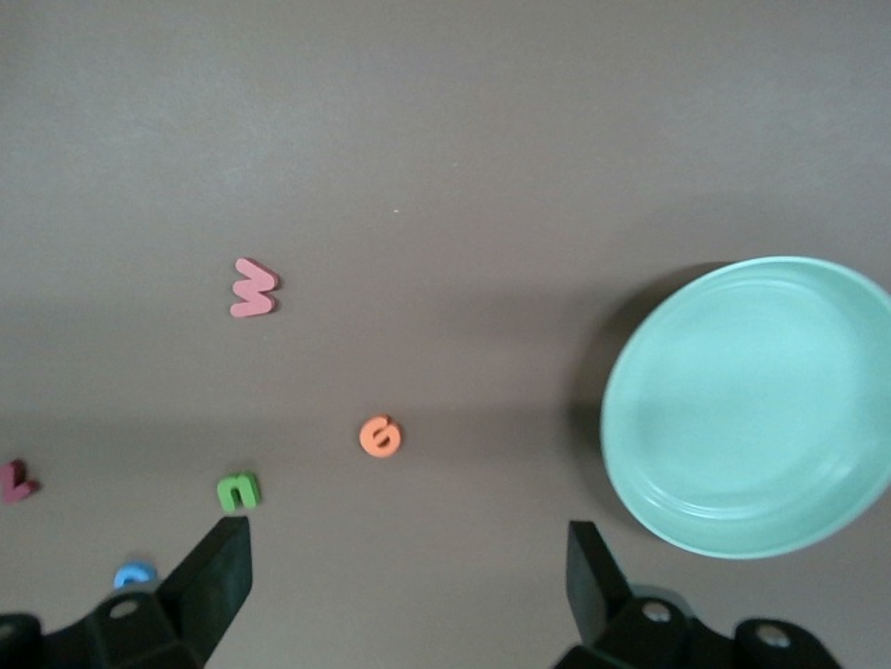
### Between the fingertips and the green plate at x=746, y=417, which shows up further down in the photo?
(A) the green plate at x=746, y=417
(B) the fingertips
B

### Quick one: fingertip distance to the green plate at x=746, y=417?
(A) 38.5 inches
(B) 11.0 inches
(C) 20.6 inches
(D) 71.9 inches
B

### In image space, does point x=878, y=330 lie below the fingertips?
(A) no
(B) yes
A

